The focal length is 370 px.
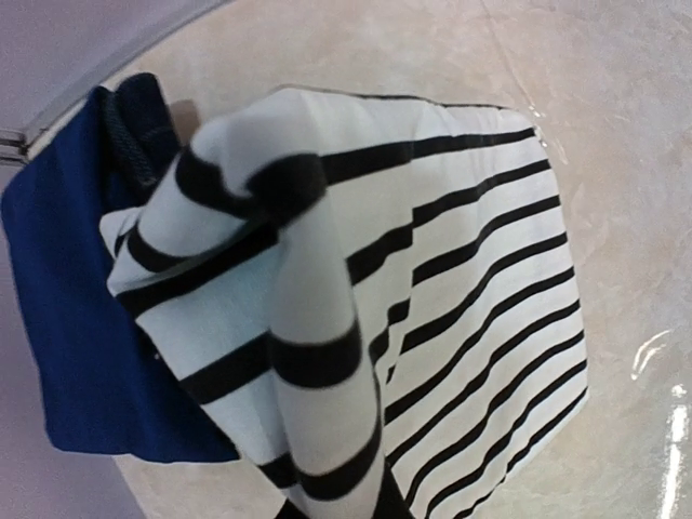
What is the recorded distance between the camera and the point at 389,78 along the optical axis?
0.200m

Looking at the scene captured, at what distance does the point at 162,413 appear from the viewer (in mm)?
177

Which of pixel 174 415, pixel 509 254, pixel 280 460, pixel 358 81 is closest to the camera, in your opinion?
pixel 280 460

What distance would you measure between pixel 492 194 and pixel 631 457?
0.754 feet

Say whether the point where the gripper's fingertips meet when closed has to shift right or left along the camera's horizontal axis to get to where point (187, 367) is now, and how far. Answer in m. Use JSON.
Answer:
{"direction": "left", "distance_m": 0.031}

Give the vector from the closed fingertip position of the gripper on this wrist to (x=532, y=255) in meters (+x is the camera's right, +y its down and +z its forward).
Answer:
(0.091, -0.052, 0.069)

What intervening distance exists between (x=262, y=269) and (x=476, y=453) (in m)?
0.138

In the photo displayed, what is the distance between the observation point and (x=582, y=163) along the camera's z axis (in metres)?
0.180

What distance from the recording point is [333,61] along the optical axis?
0.206 metres

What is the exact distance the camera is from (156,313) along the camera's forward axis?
0.223ft

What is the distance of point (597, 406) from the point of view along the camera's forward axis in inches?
7.37

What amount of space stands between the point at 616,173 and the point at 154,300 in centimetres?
23.6

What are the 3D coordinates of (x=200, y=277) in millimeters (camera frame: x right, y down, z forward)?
(-28, 5, 67)

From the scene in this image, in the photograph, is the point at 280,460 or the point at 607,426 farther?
the point at 607,426

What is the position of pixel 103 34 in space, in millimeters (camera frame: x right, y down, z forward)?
(-208, -191, 233)

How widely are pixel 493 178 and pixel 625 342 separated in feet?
0.481

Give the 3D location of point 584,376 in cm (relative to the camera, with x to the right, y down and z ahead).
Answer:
(13.8, 7.0, 17.1)

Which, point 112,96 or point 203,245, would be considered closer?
point 203,245

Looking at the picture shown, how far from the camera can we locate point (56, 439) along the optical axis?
0.231 meters

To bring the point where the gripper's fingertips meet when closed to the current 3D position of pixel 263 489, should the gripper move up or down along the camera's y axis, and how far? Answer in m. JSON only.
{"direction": "down", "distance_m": 0.132}

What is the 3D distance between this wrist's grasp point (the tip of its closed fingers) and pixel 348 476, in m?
0.034

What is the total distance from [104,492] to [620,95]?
0.570 meters

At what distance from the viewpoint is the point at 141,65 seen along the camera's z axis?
0.238 m

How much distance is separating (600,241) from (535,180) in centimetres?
6.2

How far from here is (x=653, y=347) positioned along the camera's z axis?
0.577ft

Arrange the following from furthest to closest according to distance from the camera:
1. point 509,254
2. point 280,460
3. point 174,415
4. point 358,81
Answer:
point 358,81 → point 174,415 → point 509,254 → point 280,460
